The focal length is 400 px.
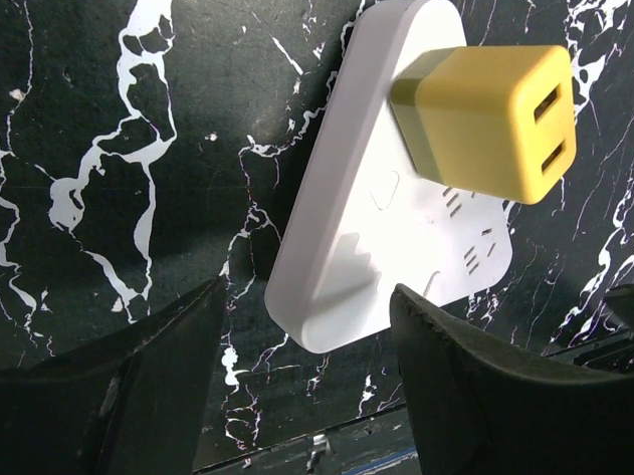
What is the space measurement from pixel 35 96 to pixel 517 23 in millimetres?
197

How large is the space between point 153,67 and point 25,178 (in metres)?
0.057

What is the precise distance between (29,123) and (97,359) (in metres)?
0.093

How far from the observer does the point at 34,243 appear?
5.54 inches

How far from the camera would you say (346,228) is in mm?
139

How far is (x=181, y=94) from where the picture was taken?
13.7cm

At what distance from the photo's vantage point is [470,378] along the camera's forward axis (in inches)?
2.95

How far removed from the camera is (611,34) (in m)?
0.207

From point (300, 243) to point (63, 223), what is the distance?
0.287 feet

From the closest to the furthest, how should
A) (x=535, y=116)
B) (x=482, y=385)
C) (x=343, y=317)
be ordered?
(x=482, y=385), (x=535, y=116), (x=343, y=317)

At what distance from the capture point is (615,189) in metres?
0.280

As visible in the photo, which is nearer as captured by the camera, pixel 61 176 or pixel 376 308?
pixel 61 176

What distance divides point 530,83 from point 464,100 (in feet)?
0.052

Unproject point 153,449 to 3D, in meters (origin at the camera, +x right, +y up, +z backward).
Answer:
(-0.035, -0.045, -0.082)

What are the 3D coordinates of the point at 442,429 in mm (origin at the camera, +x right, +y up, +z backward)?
(29, -44, -90)

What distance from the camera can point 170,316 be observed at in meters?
0.103

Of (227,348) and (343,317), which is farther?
(227,348)

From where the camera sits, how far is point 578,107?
22.3 cm

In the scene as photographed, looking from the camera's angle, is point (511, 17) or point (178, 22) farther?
point (511, 17)

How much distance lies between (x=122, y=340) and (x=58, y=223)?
0.080m

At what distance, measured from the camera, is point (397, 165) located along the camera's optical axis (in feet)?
0.464

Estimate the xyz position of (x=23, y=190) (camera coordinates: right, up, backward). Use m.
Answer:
(-0.100, 0.016, -0.131)

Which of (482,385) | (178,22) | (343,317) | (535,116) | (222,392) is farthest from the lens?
(222,392)
